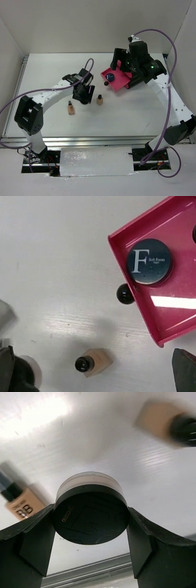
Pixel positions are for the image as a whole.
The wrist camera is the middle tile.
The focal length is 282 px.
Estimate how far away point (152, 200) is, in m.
0.48
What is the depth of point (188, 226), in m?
0.38
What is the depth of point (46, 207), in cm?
53.7
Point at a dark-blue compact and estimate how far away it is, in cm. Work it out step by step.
Pixel: (149, 262)
Edges: (127, 266), (171, 257)
Span in the image = √((171 − 127)² + (266 − 257)²) = 45 px
Real span ≈ 6.0 cm
Depth = focal length × real span / span in the image = 282 × 6.0 / 45 = 37.6 cm
